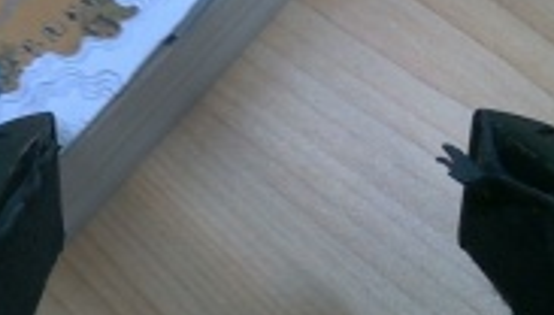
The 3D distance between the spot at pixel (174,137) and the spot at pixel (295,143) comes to 1 inch.
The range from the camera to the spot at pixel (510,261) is 3 inches.
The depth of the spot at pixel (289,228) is 5 inches.
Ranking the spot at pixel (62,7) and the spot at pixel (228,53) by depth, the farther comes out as the spot at pixel (228,53).
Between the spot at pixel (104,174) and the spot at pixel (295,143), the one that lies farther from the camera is the spot at pixel (295,143).
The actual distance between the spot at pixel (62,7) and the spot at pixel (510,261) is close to 3 inches.
